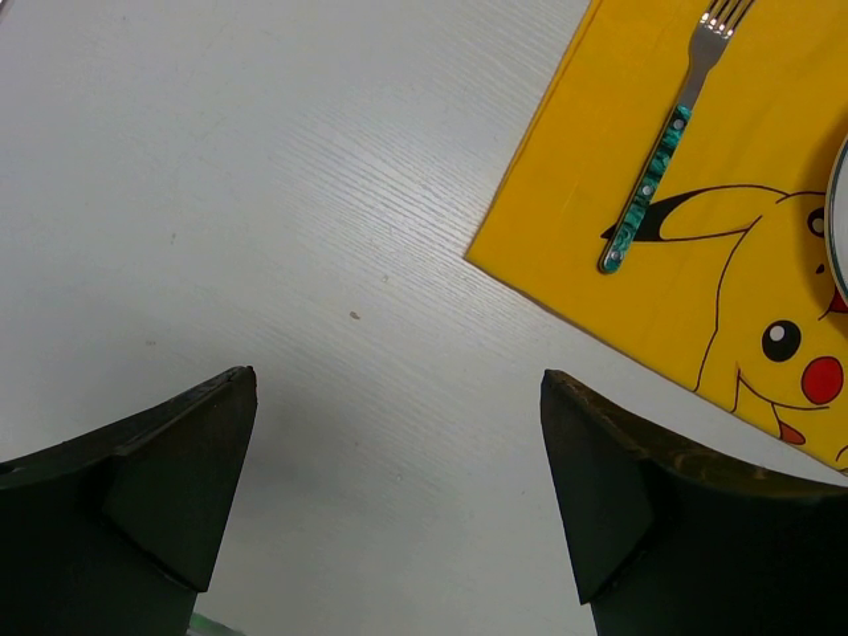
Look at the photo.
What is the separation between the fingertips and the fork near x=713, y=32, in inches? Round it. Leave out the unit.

13

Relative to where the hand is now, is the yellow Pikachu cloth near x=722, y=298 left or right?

right

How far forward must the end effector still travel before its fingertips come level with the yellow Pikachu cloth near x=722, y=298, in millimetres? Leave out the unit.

152

